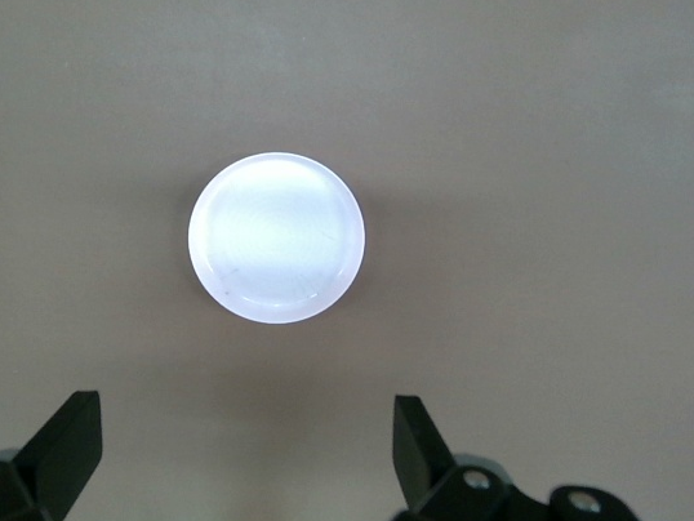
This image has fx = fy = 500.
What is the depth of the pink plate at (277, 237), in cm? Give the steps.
Physical size ~ 18.6 cm
Opposite edges: (198, 198), (355, 277)
Size in the image = sqrt((355 - 198)**2 + (277 - 198)**2) = 176 px
Depth = focal length * physical size / size in the image = 500 * 18.6 / 176 = 52.8 cm
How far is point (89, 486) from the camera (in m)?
0.607
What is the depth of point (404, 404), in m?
0.139
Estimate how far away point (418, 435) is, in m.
0.122
